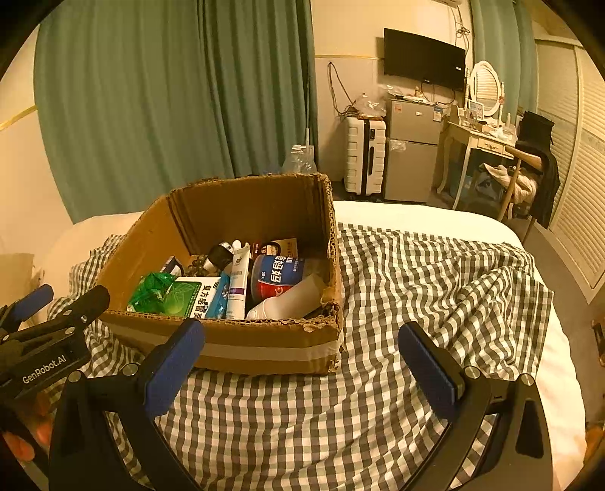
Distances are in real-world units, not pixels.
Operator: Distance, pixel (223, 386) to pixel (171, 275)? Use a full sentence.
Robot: The direct distance between pixel (223, 386) and pixel (171, 275) works out to 15.9 centimetres.
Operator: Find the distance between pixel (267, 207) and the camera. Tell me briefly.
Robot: The depth of pixel (267, 207) is 34.7 centimetres.
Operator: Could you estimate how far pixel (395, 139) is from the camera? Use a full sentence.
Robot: In this image, the depth of pixel (395, 139) is roughly 138.8 centimetres.
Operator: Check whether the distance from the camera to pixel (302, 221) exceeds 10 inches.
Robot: Yep.
